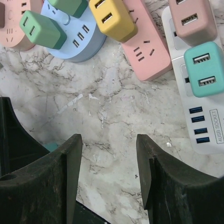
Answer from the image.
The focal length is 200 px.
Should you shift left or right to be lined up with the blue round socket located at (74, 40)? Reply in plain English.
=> With respect to the fingers, the blue round socket located at (74, 40) is located on the left.
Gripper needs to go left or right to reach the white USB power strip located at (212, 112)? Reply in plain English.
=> Compared with the jaws, the white USB power strip located at (212, 112) is off to the right.
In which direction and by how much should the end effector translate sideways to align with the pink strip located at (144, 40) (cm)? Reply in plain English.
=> The sideways correction needed to align the end effector with the pink strip located at (144, 40) is 3.6 cm right.
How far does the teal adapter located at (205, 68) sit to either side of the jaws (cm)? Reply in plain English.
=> The lateral offset of the teal adapter located at (205, 68) from the gripper fingertips is 7.3 cm right.
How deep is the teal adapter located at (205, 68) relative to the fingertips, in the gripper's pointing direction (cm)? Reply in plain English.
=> Ignoring sideways offset, the teal adapter located at (205, 68) is ahead of the fingertips along the gripper's axis by 4.2 cm.
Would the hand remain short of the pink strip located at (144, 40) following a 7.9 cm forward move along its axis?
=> Yes
